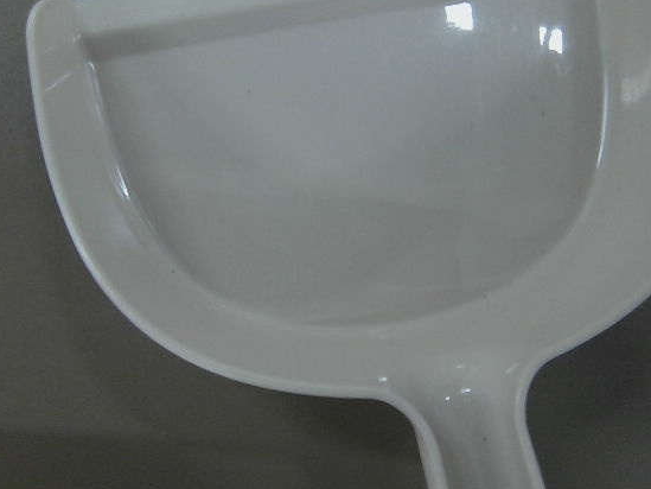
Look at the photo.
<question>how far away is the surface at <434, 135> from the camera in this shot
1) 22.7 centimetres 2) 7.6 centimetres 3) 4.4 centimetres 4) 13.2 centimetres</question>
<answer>1</answer>
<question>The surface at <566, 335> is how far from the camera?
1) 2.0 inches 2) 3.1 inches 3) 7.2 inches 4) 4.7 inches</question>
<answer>3</answer>
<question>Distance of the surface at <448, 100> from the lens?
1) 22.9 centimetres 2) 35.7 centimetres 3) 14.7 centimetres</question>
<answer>1</answer>
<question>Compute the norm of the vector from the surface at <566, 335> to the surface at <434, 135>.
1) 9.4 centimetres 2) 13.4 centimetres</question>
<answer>1</answer>
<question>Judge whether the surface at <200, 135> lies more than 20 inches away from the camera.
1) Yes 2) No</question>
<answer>2</answer>
